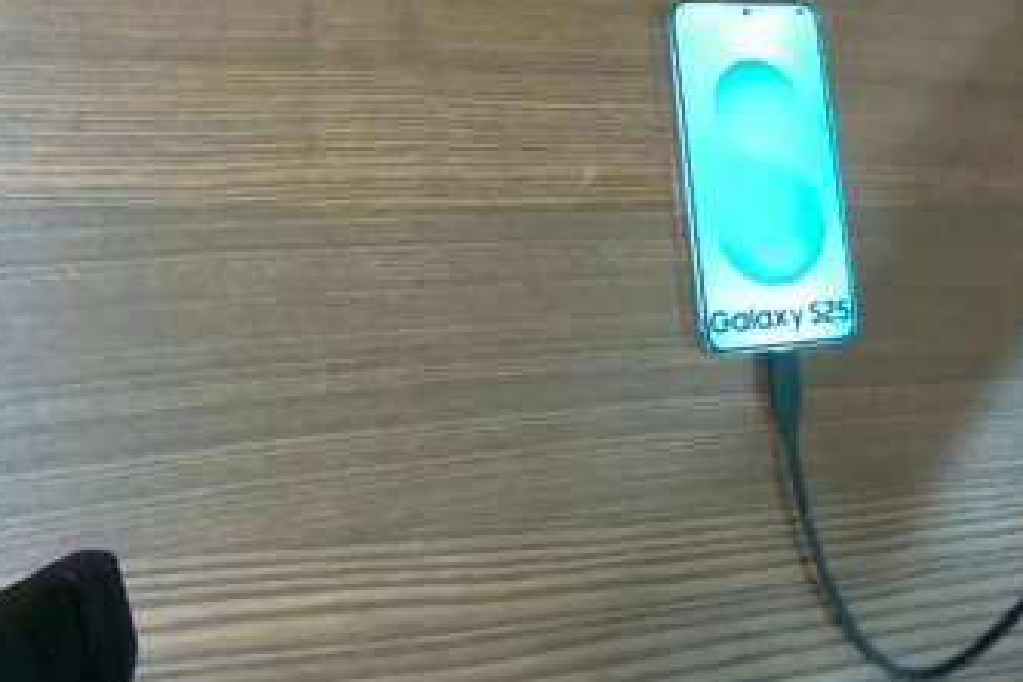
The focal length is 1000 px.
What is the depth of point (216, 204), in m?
0.347
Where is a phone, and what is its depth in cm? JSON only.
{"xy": [748, 47], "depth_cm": 41.8}
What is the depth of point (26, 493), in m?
0.315
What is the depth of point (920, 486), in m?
0.429
